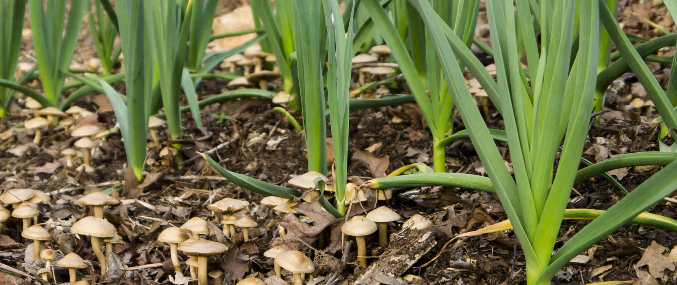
Looking at the picture, what's the actual width of the mushroom at 95,235, in inches? Tell me briefly. Answer: The mushroom at 95,235: about 1.6 inches.
How far does the mushroom at 95,235 extend at its longest, in inches? Tell me briefly. Answer: Approximately 2.3 inches.
Before I go further, how long is the tan mushroom cap at 202,248, in inches? Answer in a sentence. Answer: It's 1.8 inches long.
What is the true 3D distance from the tan mushroom cap at 202,248 to the mushroom at 95,235, in inches? Answer in a sentence. Answer: That's roughly 4.5 inches.
